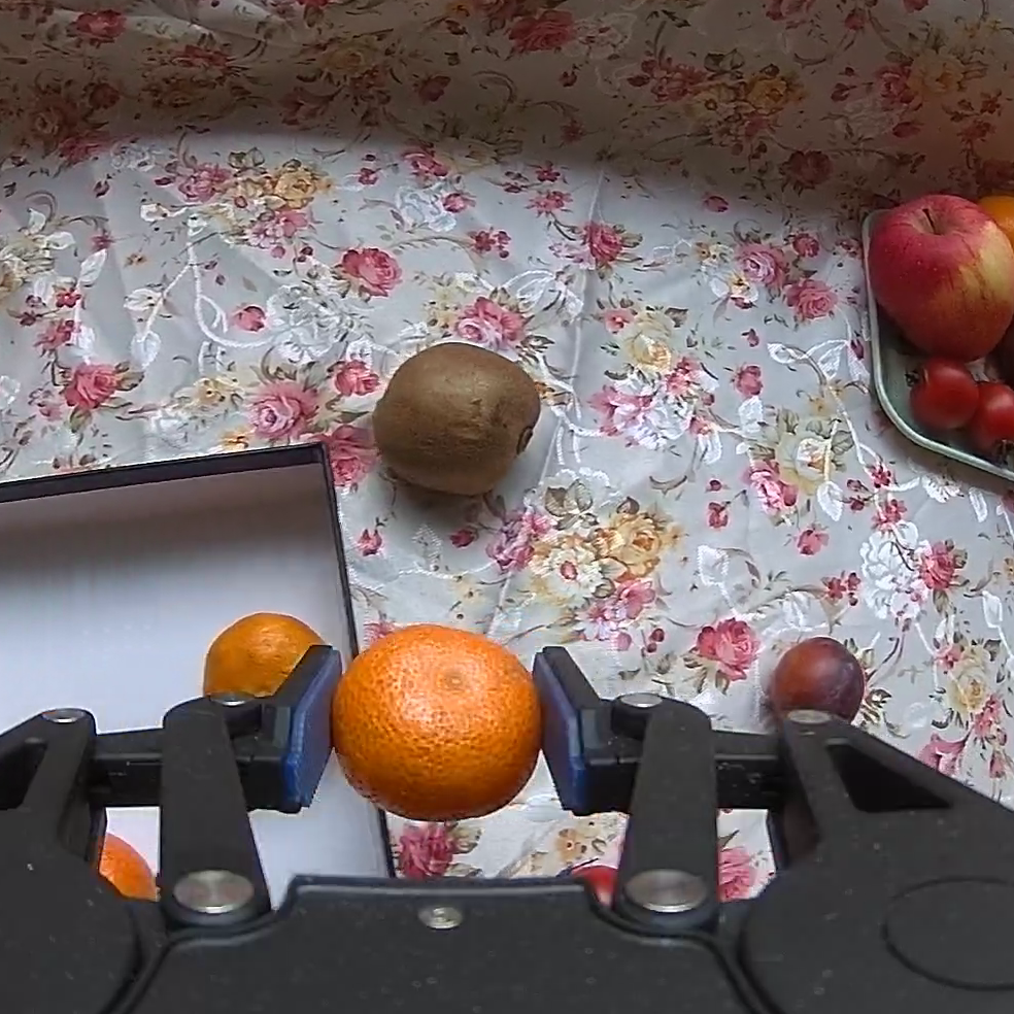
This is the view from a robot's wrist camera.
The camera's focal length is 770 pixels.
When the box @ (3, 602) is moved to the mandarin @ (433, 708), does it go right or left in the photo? right
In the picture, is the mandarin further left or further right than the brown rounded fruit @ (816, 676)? left
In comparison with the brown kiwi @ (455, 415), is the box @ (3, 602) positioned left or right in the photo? left
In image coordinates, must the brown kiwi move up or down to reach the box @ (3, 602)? down
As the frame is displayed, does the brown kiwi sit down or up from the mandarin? up
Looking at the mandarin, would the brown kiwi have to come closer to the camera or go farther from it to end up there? closer
